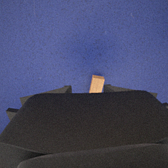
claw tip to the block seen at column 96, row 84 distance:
2.2 in
